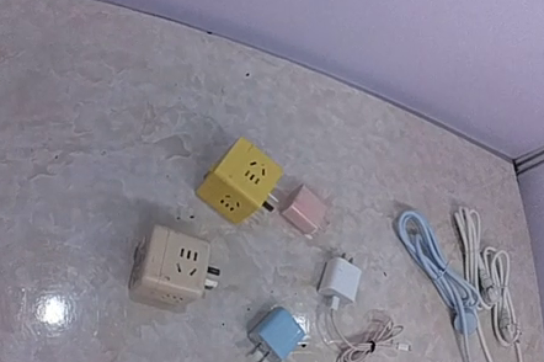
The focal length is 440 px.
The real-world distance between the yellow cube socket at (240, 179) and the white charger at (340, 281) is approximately 7 inches.
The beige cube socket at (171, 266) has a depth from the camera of 14 inches.
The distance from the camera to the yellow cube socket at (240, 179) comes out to 17 inches.
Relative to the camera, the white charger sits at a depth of 19 inches.
